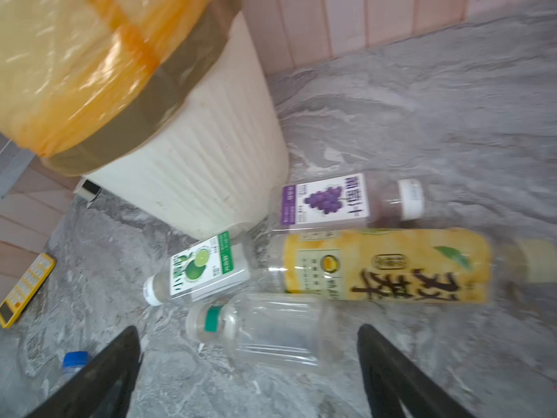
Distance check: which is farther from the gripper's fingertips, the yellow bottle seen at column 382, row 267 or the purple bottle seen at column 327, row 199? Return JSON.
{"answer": "purple bottle"}
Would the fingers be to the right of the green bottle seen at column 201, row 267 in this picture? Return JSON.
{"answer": true}
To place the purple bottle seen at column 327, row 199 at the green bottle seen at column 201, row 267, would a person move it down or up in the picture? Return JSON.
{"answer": "down"}
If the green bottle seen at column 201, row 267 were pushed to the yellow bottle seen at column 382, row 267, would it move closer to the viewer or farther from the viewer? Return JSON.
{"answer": "closer"}
